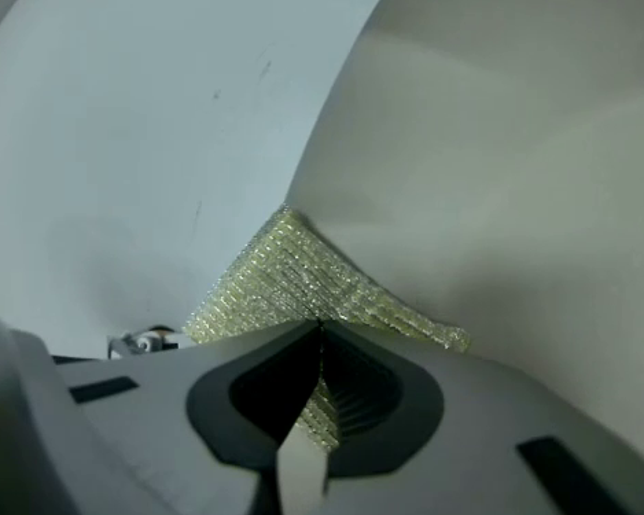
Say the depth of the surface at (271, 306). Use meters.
0.124

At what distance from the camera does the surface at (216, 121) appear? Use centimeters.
38.8

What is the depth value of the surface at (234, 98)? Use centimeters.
38.3

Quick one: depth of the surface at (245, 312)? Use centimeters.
12.3

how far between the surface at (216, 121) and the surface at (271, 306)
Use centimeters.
48.2

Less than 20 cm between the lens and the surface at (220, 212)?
No.

